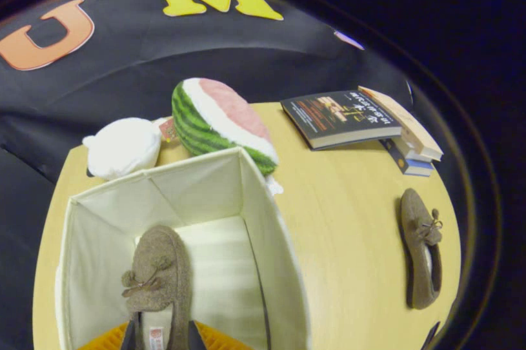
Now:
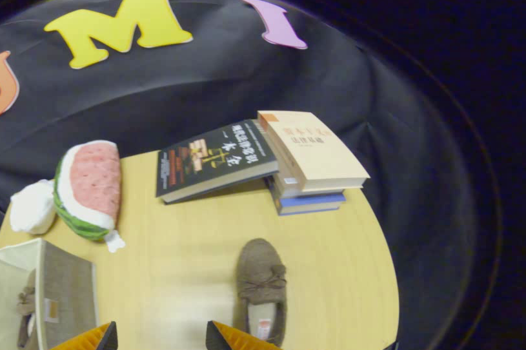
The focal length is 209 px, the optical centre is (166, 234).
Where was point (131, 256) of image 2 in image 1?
[297, 199]
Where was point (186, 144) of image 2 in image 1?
[311, 98]
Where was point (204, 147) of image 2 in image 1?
[337, 104]
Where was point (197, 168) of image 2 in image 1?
[342, 119]
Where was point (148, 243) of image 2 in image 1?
[314, 188]
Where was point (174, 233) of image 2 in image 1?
[335, 179]
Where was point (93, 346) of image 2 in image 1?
on the gripper
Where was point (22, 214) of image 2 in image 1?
[114, 152]
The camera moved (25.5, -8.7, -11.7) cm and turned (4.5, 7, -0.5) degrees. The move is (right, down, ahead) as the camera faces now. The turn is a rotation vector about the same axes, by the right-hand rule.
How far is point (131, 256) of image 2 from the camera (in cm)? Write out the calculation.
Same point in image 1: (297, 199)
Lens distortion: too large to triangulate
Depth ~ 42.5 cm
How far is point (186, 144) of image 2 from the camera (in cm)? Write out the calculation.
Same point in image 1: (311, 98)
Lens distortion: too large to triangulate
Depth ~ 46.1 cm
